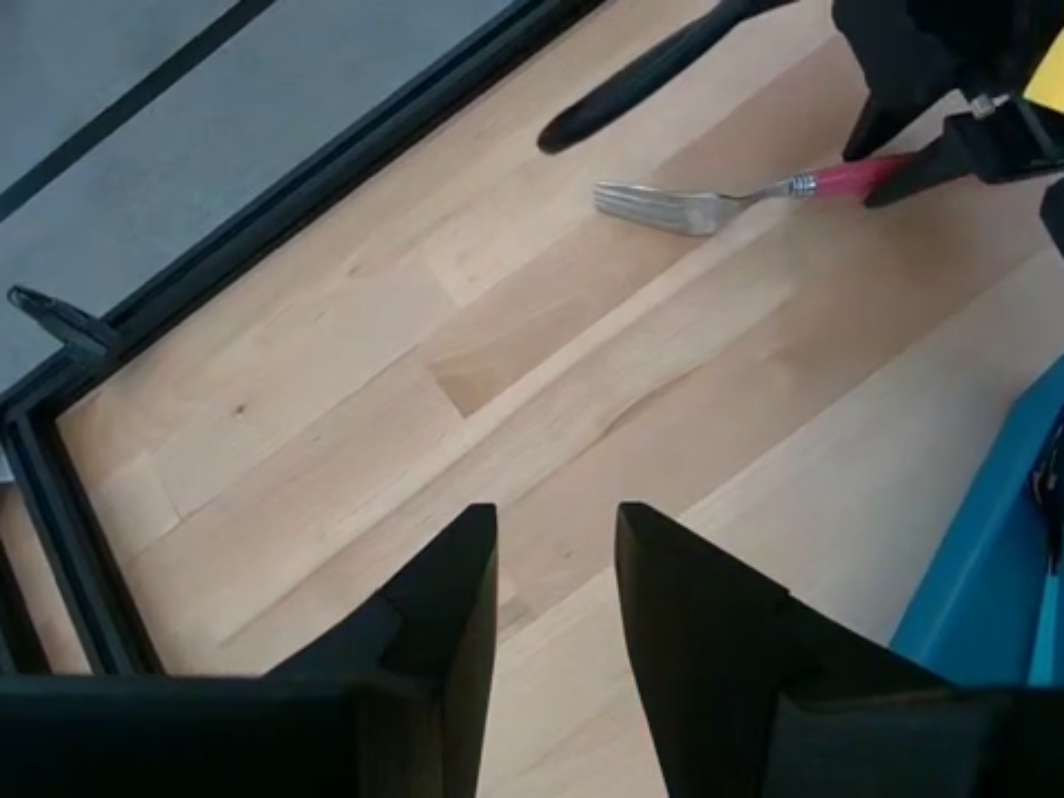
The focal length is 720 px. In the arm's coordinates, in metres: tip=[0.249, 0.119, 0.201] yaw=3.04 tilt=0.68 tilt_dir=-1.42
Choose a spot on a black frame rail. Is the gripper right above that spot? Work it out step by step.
Black frame rail: at (9, 424)
Spot straight below the gripper: (610, 596)
Gap right in the image ~ -0.312 m
Gap up in the image ~ 0.090 m
Image right, in the arm's axes = (cos(yaw), sin(yaw)) = (cos(3.04), sin(3.04)) = (-0.995, 0.101)
Image up, in the arm's axes = (-sin(yaw), cos(yaw)) = (-0.101, -0.995)
Move = gap right * image right + gap up * image up = -0.312 * (-0.995, 0.101) + 0.090 * (-0.101, -0.995) = (0.301, -0.121) m
New position = tip + move = (0.249, 0.119) + (0.301, -0.121) = (0.550, -0.002) m
Length of the move = sqrt(0.301**2 + (-0.121)**2) = 0.324 m
Lined up (within 0.02 m)? 0.324 >= 0.02, so no
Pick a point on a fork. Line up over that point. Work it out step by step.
Fork: at (681, 211)
Spot straight below the gripper: (610, 596)
Gap right in the image ~ 0.043 m
Gap up in the image ~ 0.178 m
Image right, in the arm's axes = (cos(yaw), sin(yaw)) = (cos(3.04), sin(3.04)) = (-0.995, 0.101)
Image up, in the arm's axes = (-sin(yaw), cos(yaw)) = (-0.101, -0.995)
Move = gap right * image right + gap up * image up = 0.043 * (-0.995, 0.101) + 0.178 * (-0.101, -0.995) = (-0.061, -0.173) m
New position = tip + move = (0.249, 0.119) + (-0.061, -0.173) = (0.188, -0.054) m
Length of the move = sqrt((-0.061)**2 + (-0.173)**2) = 0.183 m
Already lined up (within 0.02 m)? 0.183 >= 0.02, so no
